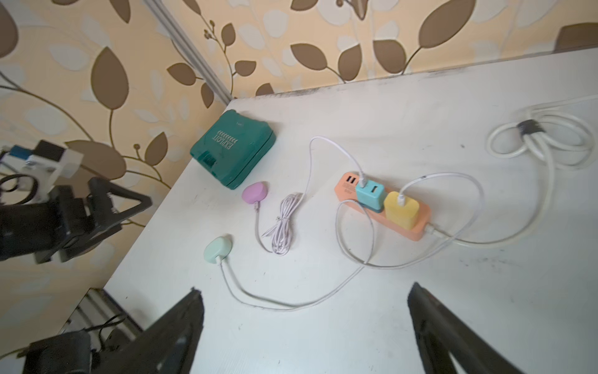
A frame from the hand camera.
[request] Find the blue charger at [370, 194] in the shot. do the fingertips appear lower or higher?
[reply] lower
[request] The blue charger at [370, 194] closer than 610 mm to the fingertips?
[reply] yes
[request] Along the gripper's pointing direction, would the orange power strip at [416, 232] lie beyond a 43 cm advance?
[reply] no
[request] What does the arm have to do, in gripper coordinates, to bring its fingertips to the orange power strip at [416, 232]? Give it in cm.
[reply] right by 16.2 cm, down by 10.9 cm and forward by 18.4 cm
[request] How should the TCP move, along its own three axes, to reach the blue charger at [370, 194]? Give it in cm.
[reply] right by 10.0 cm, down by 7.0 cm and forward by 22.0 cm
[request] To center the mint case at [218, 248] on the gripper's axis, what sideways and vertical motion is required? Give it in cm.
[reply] left by 19.4 cm and down by 24.2 cm
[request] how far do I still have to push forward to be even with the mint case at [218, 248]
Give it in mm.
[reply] 293 mm
